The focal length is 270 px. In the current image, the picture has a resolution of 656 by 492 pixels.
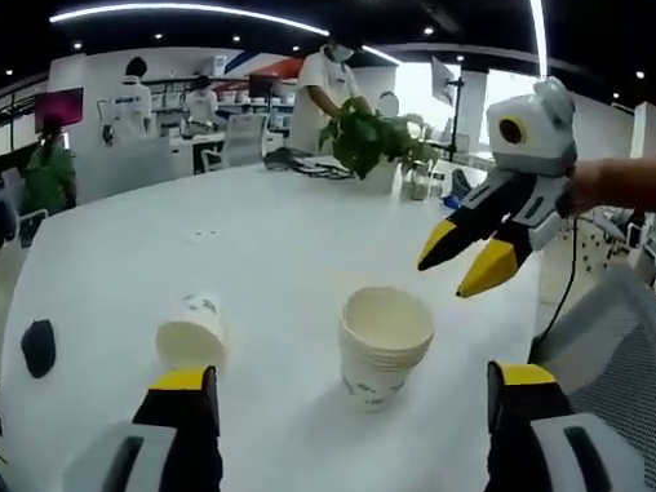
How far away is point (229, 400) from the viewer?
223 millimetres

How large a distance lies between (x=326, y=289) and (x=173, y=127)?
17.030ft

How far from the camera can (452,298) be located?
38.5cm

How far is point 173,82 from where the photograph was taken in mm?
3772

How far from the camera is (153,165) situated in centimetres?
88.5

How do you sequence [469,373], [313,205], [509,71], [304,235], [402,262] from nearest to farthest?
[469,373]
[402,262]
[304,235]
[313,205]
[509,71]

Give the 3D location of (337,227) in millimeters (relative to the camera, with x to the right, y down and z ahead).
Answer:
(21, -40, 609)

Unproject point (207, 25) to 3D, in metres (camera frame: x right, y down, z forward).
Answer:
(-2.286, -3.901, 3.338)

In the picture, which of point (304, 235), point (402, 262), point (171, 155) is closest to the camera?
point (402, 262)

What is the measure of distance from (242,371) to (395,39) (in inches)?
241.57

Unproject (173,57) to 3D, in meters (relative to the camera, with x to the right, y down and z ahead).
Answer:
(-3.032, -3.505, 3.642)

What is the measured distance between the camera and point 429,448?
18.2 cm

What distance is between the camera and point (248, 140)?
233.1cm

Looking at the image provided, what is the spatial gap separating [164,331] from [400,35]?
5.966 m

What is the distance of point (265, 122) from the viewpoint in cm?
237.8

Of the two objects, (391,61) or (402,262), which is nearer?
(402,262)

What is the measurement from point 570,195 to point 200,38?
233.01 inches

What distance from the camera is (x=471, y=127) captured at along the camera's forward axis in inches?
187.79

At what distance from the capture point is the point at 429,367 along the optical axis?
0.889ft

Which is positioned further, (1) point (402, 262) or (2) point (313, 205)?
(2) point (313, 205)

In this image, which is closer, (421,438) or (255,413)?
(421,438)

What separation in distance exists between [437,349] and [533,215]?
0.202 m

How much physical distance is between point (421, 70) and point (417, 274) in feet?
20.297
